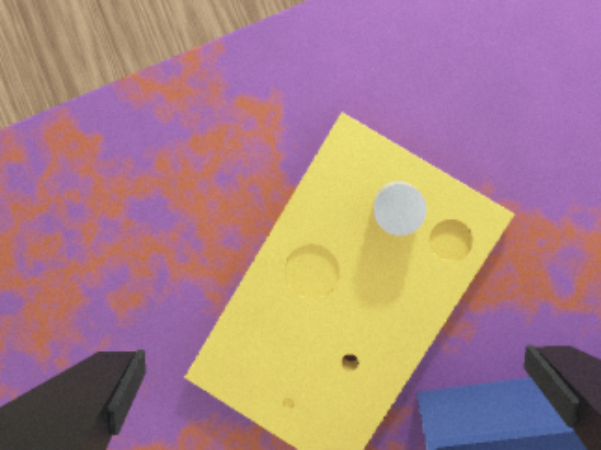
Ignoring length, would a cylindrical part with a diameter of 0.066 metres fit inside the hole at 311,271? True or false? false
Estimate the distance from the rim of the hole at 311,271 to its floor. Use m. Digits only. 0.004
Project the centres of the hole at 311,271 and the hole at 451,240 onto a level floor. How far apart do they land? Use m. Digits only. 0.082
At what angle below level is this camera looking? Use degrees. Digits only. 80
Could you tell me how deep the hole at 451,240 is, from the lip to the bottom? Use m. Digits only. 0.006
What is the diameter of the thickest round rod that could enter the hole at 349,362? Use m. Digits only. 0.010
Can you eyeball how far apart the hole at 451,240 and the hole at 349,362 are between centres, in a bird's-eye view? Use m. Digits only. 0.093
